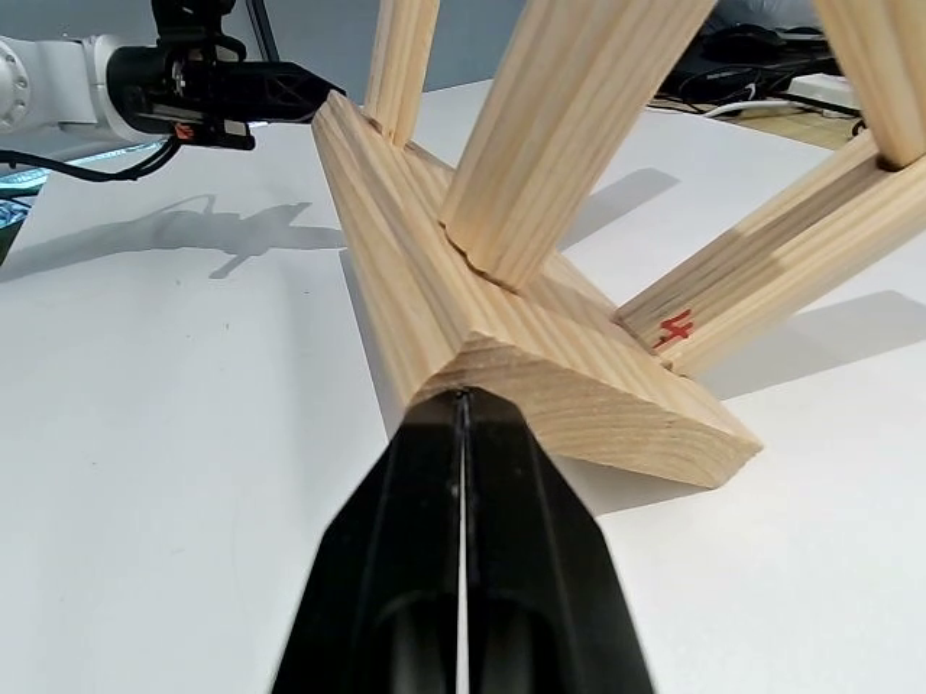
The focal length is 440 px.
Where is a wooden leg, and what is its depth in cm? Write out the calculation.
Pixel: (580, 73)
Endpoints: (499, 72), (615, 148)
Apparent span = √((615 - 499)² + (148 - 72)²) = 139 px
Actual span ≈ 3.2 cm
Distance from the camera = focal length × actual span / apparent span = 440 × 3.2 / 139 = 10.1 cm
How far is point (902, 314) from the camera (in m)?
0.22
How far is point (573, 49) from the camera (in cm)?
9.1
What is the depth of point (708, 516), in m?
0.15
